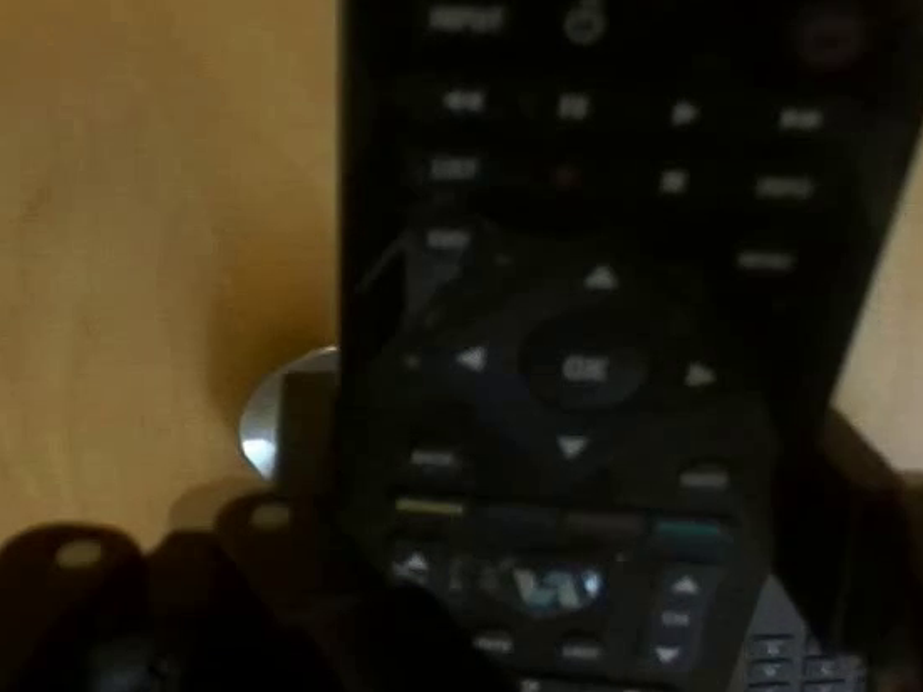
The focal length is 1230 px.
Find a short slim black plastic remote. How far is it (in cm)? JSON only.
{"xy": [654, 14], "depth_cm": 10.8}
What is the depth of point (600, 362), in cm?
13.1
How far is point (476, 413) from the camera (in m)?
0.136
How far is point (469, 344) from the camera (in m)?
0.131
